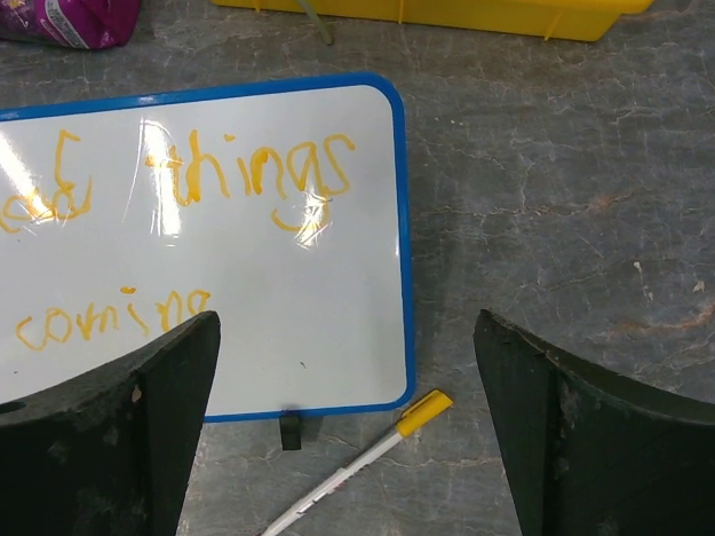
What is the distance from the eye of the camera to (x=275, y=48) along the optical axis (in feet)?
1.278

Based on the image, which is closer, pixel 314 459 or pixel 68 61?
pixel 314 459

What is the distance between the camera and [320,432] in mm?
328

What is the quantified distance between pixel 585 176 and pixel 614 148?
37 mm

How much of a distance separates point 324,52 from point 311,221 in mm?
214

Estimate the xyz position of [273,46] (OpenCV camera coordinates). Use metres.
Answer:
(-0.073, -0.194, 0.390)

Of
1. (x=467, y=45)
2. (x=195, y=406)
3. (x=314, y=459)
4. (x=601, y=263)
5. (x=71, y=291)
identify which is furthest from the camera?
(x=467, y=45)

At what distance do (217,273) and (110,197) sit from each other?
0.070 m

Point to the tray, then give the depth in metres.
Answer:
(446, 10), 0.364 metres

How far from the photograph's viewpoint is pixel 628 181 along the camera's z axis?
360 mm

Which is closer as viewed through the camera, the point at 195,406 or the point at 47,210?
the point at 195,406

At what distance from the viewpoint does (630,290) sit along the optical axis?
34.3 centimetres

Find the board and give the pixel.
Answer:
(320, 292)

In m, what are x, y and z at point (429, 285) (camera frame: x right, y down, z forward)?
(0.056, 0.014, 0.347)

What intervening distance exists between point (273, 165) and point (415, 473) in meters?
0.236

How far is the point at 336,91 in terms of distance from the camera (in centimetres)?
22.1

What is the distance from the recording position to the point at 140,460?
0.093 metres

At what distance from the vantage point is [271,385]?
0.294 metres

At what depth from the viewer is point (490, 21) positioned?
37.1cm
